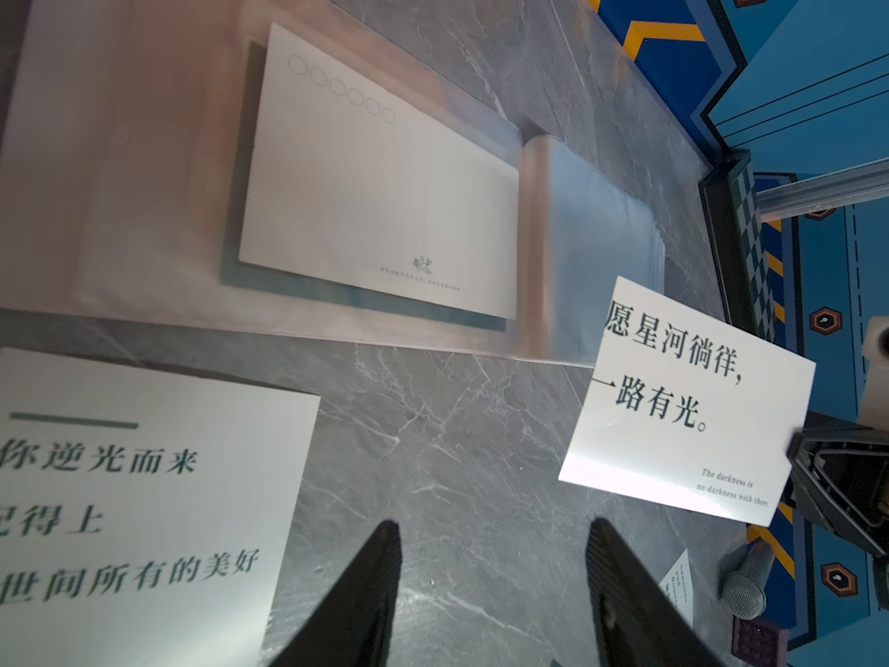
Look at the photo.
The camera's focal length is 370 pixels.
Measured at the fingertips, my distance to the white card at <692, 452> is 141mm.
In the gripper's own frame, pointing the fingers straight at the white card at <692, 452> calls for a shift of 101mm to the right and 53mm down.
